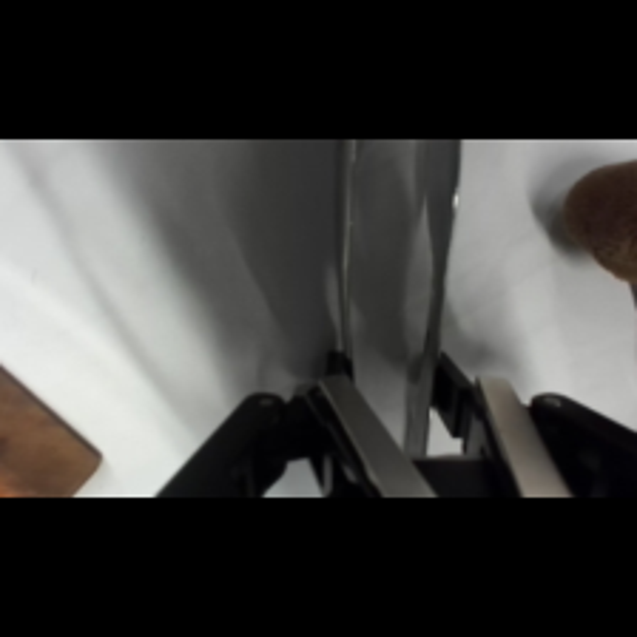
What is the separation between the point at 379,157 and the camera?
5.85 inches

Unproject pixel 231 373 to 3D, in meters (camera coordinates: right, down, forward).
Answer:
(-0.042, 0.025, 0.165)

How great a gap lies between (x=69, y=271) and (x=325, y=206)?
11.7 centimetres

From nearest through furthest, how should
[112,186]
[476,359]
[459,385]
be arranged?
[459,385], [112,186], [476,359]

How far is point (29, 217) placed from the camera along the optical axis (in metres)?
0.148

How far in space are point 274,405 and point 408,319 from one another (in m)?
0.085

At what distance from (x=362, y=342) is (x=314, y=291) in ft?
0.111

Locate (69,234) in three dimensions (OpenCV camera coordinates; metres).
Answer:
(-0.109, -0.039, 0.150)

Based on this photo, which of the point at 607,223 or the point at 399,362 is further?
the point at 399,362

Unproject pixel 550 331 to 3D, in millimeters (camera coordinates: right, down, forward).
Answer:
(112, 4, 167)

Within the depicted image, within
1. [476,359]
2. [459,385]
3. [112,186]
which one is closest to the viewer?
[459,385]

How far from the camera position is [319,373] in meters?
0.167

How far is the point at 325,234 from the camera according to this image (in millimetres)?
154

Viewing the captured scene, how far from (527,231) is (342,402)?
12.3 cm

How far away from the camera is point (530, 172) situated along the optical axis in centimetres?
15.2

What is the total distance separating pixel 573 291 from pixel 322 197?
0.127 metres

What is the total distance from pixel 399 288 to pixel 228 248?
80 millimetres

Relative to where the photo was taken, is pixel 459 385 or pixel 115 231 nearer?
pixel 459 385

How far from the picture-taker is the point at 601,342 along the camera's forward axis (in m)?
0.170

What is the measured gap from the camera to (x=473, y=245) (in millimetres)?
158

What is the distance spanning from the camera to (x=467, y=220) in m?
0.156

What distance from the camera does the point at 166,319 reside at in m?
0.159
